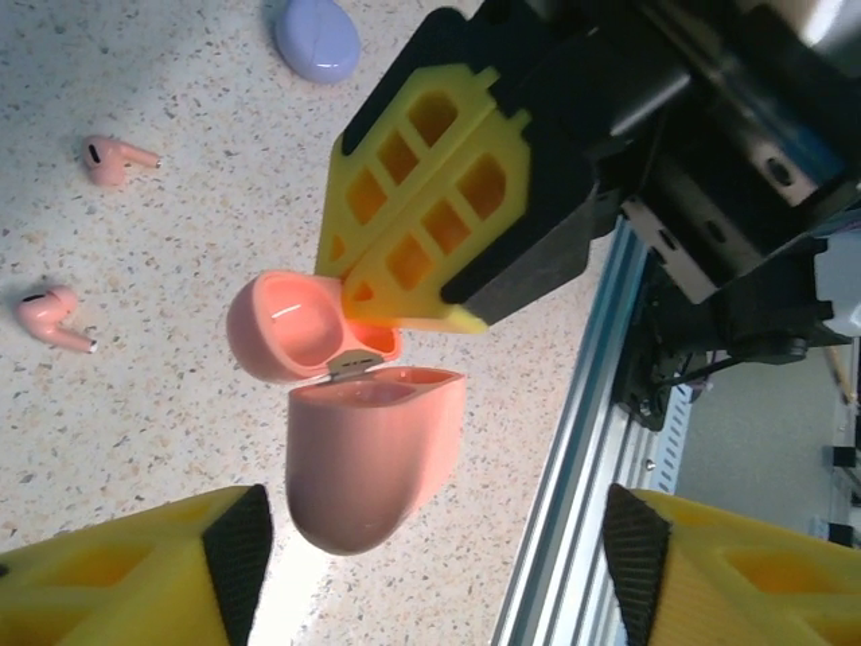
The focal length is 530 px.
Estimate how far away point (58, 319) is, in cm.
21.3
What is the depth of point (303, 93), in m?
0.30
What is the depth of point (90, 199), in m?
0.23
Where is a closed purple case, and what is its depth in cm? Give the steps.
Location: (318, 34)
Edges: (273, 42), (359, 42)
Size in pixels = 359 - 273 = 86 px
Real size ≈ 4.9 cm
Depth = focal length * real size / size in pixels = 530 * 4.9 / 86 = 30.2 cm
